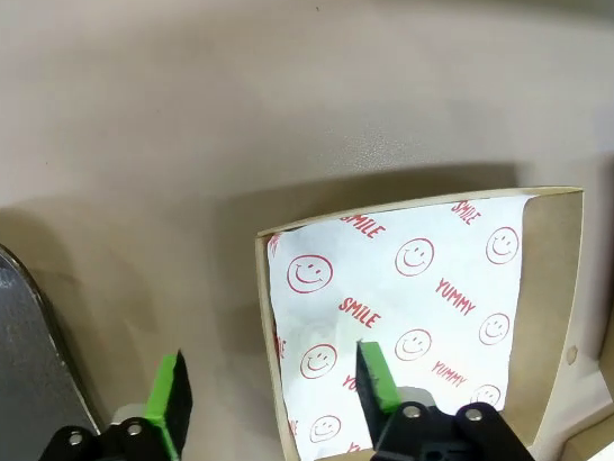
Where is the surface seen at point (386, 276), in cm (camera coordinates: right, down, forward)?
(3.4, 1.9, 16.9)

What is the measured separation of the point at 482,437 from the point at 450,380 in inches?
4.48

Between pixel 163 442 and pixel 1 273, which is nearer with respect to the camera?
pixel 163 442

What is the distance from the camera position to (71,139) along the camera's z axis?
0.14 meters

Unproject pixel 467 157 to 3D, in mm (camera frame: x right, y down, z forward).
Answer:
(69, -31, 165)

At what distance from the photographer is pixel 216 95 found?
0.14m

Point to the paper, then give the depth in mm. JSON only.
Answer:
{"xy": [413, 295], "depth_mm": 176}

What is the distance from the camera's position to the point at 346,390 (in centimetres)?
18.4

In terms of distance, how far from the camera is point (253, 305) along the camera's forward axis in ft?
0.55

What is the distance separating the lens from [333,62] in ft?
0.48

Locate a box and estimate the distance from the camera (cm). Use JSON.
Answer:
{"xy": [553, 295], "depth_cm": 16.6}

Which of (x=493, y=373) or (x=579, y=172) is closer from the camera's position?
(x=579, y=172)

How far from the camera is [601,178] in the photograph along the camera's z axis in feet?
0.59

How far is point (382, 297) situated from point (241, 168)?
0.266 ft

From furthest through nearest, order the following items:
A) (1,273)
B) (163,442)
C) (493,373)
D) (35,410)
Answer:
(493,373), (35,410), (1,273), (163,442)

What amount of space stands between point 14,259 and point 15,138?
51 millimetres

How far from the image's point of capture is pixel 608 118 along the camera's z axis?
17.0 centimetres

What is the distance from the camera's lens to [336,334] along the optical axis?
0.566 ft

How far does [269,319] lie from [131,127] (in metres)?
0.09
